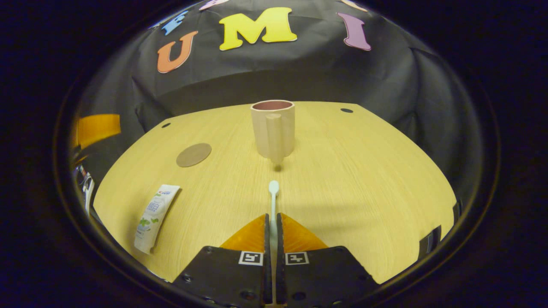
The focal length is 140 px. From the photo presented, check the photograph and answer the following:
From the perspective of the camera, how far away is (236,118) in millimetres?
456

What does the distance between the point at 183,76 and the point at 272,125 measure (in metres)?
0.673

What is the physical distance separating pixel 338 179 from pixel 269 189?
0.117 m

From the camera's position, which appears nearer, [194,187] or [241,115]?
[194,187]

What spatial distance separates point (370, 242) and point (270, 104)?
1.019ft

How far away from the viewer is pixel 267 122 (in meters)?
0.188

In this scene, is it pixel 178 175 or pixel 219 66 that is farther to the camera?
pixel 219 66

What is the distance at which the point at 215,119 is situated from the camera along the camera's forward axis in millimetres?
474

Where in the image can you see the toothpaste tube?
(155, 216)

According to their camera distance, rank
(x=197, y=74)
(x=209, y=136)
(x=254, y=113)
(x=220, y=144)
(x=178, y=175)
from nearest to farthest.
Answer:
(x=254, y=113) < (x=178, y=175) < (x=220, y=144) < (x=209, y=136) < (x=197, y=74)

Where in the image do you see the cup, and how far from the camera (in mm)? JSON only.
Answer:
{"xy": [273, 130], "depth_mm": 192}

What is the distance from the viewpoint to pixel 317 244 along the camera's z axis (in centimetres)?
8.1

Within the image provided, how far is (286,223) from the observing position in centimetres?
12.2

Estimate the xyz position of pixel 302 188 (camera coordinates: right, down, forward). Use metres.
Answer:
(0.040, 0.053, 0.203)

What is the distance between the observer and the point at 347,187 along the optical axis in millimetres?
194

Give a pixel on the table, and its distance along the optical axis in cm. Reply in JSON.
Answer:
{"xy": [364, 179], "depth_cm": 20.2}

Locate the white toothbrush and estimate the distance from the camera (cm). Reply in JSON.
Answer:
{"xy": [273, 199], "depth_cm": 17.6}

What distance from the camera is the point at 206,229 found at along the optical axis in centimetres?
14.8

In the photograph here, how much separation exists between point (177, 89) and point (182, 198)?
26.29 inches

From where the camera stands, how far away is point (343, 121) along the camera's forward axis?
395 mm

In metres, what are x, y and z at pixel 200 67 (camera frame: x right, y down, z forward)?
(-0.371, -0.503, 0.452)

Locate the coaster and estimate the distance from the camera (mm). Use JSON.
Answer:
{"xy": [194, 155], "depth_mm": 291}
